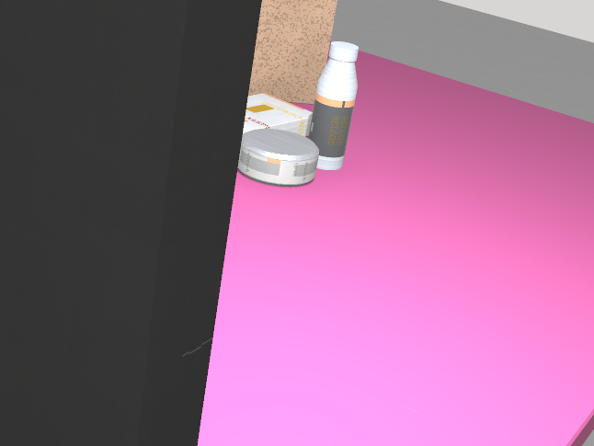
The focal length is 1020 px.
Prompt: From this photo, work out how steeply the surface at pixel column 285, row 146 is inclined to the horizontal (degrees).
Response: 0 deg.

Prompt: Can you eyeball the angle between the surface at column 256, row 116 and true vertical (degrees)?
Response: 90 deg.

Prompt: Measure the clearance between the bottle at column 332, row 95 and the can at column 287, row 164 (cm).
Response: 1.0 cm.

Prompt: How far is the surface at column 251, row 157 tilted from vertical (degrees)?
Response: 1 deg.

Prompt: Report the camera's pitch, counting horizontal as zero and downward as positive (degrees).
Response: 24 deg.

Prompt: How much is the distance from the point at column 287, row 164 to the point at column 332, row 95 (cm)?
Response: 10.0 cm.

